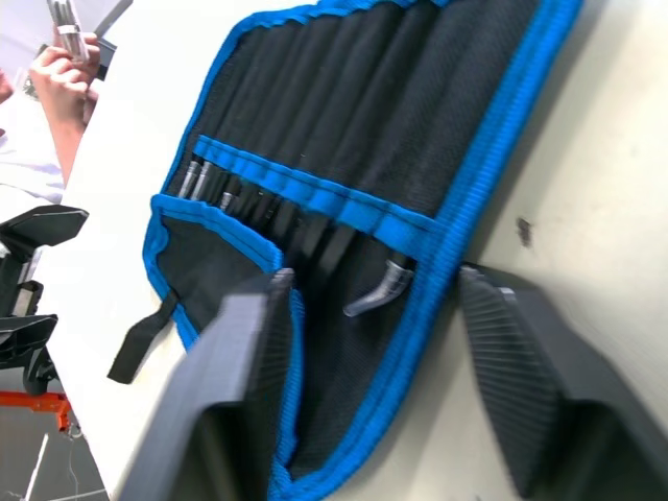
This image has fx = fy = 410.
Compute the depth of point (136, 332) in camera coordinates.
Approximately 22.2 centimeters.
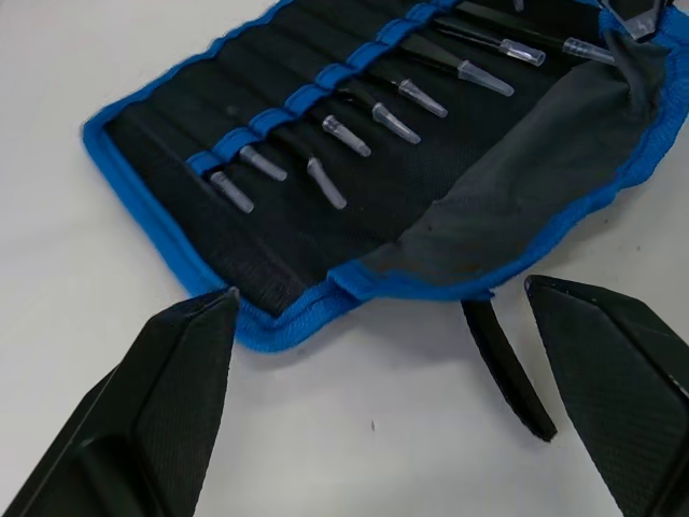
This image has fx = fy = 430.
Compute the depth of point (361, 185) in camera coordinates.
Approximately 14.1 centimeters.
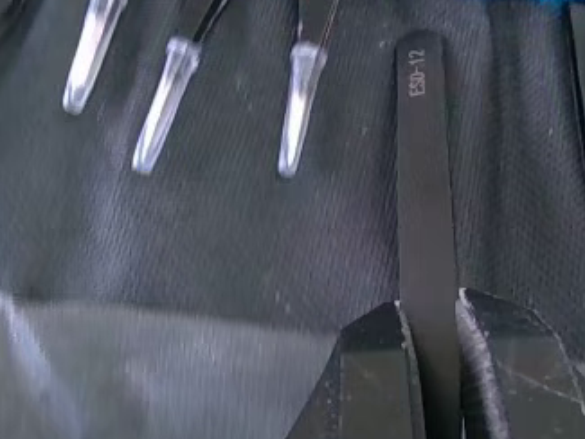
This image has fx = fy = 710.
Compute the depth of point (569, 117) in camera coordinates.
Approximately 12.8 centimeters.
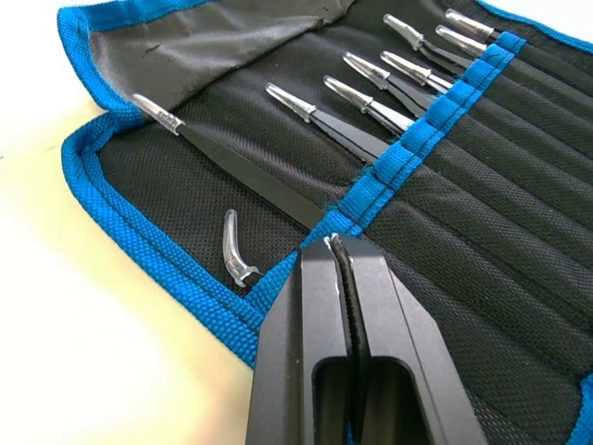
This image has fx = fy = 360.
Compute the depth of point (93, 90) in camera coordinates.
Approximately 13.0 centimeters.
